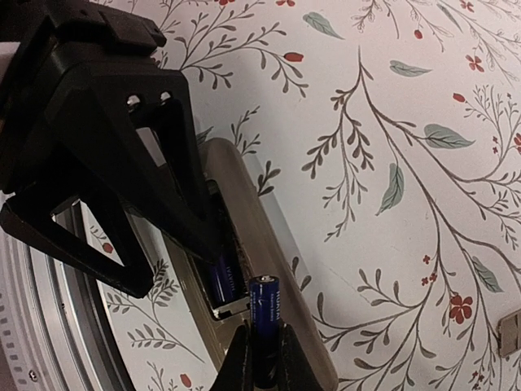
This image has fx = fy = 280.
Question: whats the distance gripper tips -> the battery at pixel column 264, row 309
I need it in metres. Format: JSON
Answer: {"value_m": 0.017}

